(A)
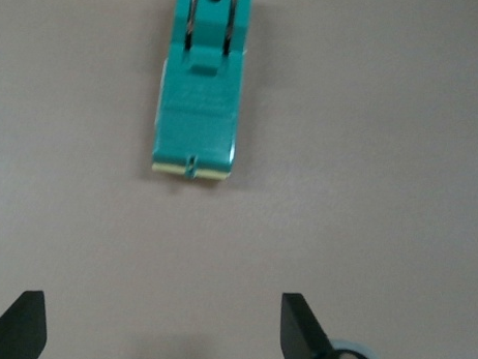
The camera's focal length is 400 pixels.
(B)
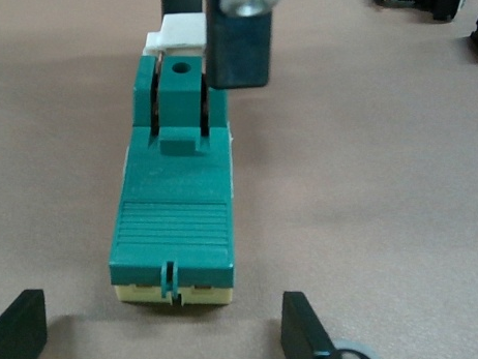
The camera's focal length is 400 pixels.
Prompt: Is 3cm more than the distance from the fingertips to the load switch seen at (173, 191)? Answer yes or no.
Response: no

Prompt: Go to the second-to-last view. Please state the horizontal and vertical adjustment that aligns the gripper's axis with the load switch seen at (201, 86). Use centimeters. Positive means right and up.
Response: +1.7, +10.0

